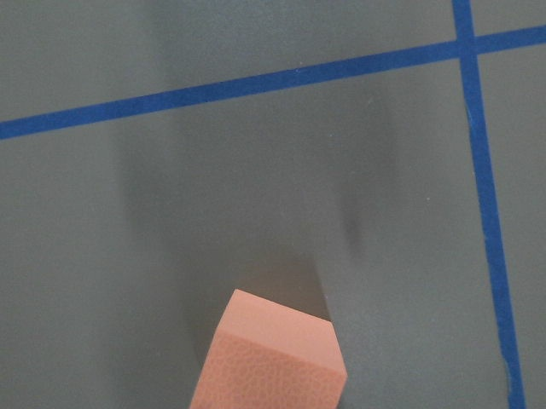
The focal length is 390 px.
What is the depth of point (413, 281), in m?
0.233
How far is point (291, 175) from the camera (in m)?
0.231
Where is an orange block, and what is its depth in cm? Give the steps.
Pixel: (274, 358)
Opposite edges: (209, 347), (340, 393)
Span in the image = sqrt((340 - 209)^2 + (393 - 347)^2) = 139 px
Physical span ≈ 5.9 cm
Distance = focal length * physical span / span in the image = 390 * 5.9 / 139 = 16.6 cm
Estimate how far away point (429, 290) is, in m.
0.233
